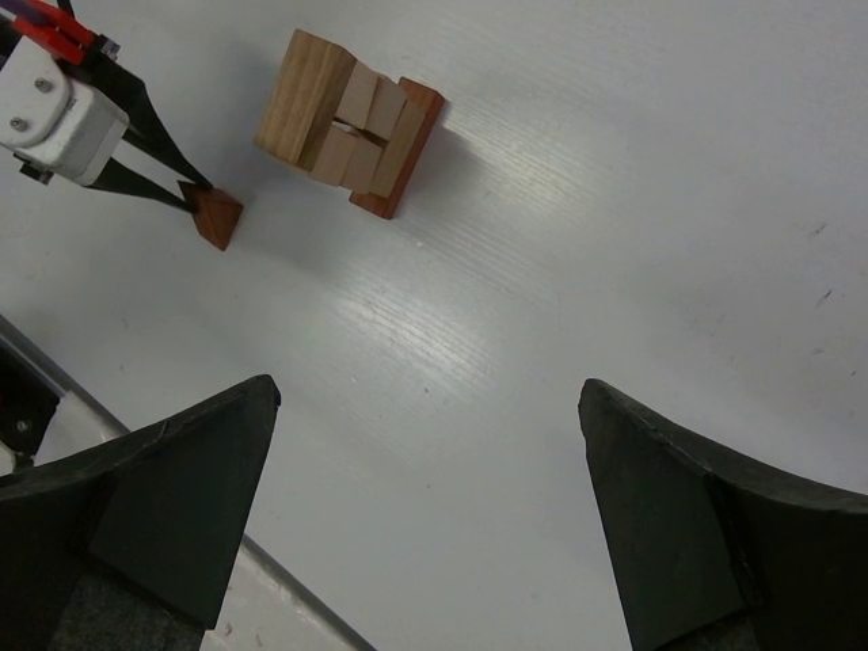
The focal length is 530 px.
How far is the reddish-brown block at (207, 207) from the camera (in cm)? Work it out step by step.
Real size ≈ 3.3 cm
Endpoints: (196, 225), (219, 190)
Apparent size = √((219 − 196)² + (225 − 190)²) = 42 px
Depth = focal length × real size / apparent size = 530 × 3.3 / 42 = 41.6 cm
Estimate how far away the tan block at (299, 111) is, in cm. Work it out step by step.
Real size ≈ 5.9 cm
Endpoints: (280, 159), (327, 42)
Apparent size = √((327 − 280)² + (159 − 42)²) = 126 px
Depth = focal length × real size / apparent size = 530 × 5.9 / 126 = 24.8 cm
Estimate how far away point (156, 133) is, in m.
0.330
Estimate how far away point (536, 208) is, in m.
0.338
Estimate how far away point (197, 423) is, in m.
0.105
